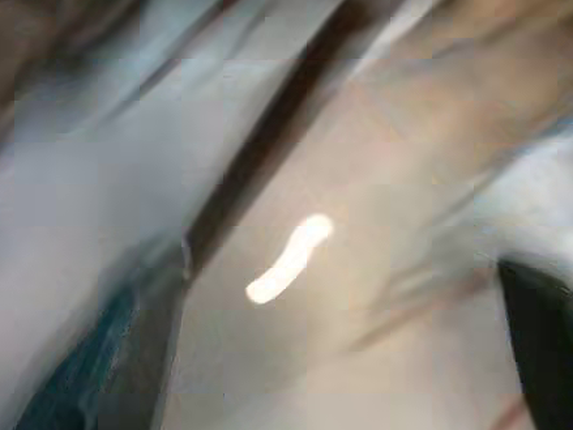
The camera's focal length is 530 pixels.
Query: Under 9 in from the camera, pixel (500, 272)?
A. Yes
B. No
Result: A
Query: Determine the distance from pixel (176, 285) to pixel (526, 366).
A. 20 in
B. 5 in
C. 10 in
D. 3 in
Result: D
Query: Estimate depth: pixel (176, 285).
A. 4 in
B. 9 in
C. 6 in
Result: A
